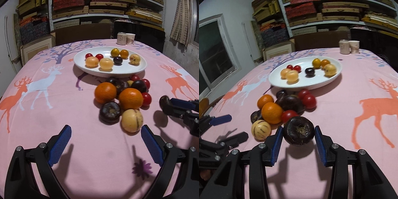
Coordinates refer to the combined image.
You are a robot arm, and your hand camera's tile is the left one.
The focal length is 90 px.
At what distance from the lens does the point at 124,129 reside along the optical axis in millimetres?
155

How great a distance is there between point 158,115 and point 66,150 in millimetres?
191

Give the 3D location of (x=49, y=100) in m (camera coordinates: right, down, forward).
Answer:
(-0.120, 0.002, 0.206)

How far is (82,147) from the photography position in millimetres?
135

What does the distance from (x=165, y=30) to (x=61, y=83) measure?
2030 mm

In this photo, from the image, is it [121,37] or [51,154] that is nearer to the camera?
[51,154]

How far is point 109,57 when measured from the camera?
362 mm

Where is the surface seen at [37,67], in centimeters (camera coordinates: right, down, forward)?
(-28.9, -14.8, 34.7)

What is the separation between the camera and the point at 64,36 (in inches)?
42.45

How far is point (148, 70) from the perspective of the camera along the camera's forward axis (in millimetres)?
307

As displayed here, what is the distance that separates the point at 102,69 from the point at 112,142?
8.55 inches

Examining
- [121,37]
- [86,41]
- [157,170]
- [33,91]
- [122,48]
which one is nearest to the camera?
[157,170]

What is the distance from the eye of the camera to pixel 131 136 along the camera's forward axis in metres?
0.145

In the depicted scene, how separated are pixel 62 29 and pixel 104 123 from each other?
1459 millimetres

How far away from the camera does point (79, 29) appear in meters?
1.063

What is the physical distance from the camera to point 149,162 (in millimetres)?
107

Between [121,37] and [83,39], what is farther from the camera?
[83,39]
